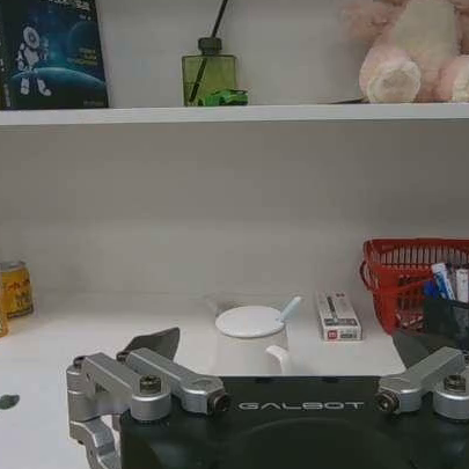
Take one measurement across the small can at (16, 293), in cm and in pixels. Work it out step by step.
Real span ~ 9.4 cm
Edges: (14, 262), (18, 316)
Span in pixels = sqrt((18 - 14)**2 + (316 - 262)**2) = 54 px
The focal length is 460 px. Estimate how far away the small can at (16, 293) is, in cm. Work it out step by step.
Depth = focal length * real span / span in pixels = 460 * 9.4 / 54 = 80.1 cm
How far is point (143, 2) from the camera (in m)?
0.775
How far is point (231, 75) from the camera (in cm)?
75.1
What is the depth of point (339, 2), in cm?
67.4
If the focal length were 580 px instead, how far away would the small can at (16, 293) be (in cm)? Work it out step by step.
Depth = focal length * real span / span in pixels = 580 * 9.4 / 54 = 101.0 cm
